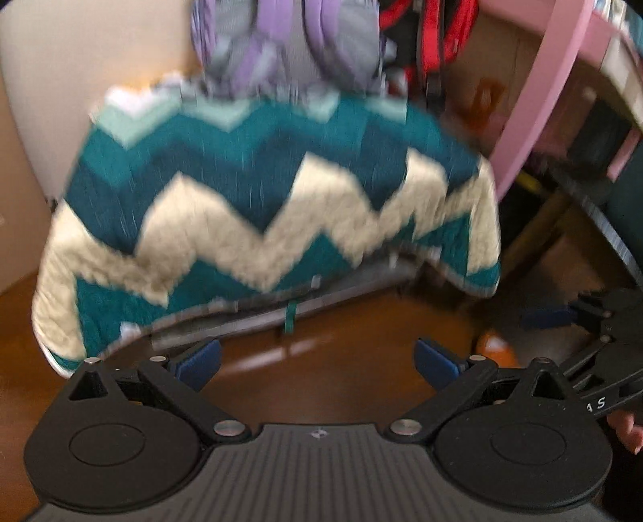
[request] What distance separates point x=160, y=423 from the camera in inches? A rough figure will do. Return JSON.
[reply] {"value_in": 2}
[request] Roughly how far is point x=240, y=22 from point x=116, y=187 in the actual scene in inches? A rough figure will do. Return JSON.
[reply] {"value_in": 13}
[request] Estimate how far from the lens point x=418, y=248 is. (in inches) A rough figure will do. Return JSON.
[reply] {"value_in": 22}
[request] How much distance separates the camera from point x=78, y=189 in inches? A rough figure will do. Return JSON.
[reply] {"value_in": 10}
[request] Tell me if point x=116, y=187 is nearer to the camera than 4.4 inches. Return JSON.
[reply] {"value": false}
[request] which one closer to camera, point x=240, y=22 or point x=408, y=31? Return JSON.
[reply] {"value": "point x=240, y=22"}
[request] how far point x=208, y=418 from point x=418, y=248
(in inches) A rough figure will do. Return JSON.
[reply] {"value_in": 21}
